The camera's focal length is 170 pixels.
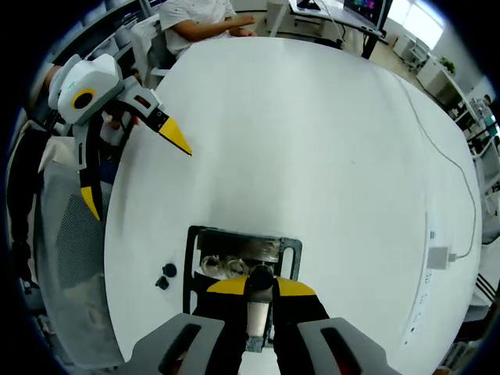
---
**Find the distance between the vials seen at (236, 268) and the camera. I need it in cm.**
13.4 cm

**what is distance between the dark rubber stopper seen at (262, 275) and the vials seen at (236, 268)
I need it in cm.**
2.8 cm

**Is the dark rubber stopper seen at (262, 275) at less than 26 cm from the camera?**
yes

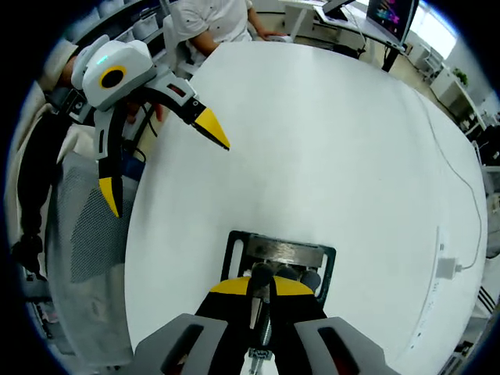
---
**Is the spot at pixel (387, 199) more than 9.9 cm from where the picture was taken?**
yes

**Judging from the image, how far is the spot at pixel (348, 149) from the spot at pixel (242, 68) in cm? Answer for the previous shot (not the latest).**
25.6 cm

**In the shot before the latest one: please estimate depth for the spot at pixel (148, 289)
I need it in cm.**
17.3 cm

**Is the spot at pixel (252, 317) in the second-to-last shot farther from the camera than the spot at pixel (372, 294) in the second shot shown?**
no

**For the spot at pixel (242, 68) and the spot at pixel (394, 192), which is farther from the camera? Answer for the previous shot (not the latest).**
the spot at pixel (242, 68)

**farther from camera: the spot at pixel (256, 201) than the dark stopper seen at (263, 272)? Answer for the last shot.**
yes

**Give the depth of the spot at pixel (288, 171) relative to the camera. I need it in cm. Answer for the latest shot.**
21.8 cm

